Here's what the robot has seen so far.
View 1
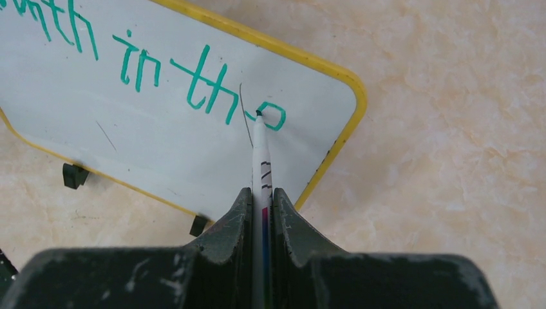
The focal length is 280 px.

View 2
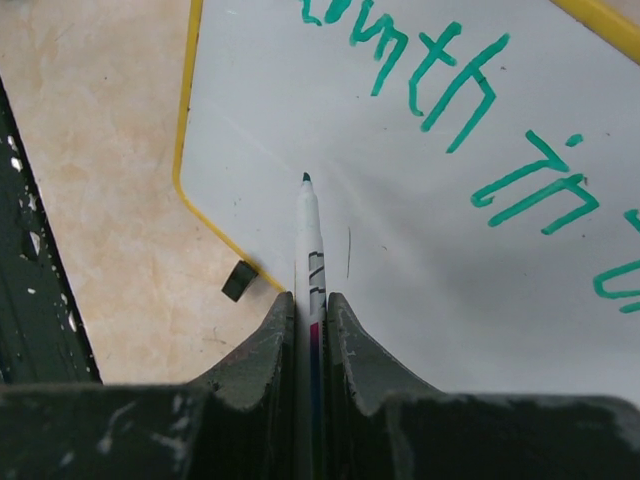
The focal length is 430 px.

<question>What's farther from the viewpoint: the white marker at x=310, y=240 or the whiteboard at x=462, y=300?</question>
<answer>whiteboard</answer>
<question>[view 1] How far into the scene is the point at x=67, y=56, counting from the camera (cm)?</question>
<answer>19.1</answer>
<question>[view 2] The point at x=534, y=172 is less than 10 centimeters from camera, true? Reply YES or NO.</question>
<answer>NO</answer>
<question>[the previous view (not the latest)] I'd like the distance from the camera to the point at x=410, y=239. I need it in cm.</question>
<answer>33.1</answer>
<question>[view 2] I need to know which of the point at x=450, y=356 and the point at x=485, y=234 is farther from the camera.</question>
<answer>point at x=450, y=356</answer>
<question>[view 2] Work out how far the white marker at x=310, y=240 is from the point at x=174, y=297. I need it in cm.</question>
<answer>19.5</answer>
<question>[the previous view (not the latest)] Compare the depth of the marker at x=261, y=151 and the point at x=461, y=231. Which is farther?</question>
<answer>point at x=461, y=231</answer>
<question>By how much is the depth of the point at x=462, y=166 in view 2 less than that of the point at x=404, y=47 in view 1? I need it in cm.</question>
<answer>18.3</answer>
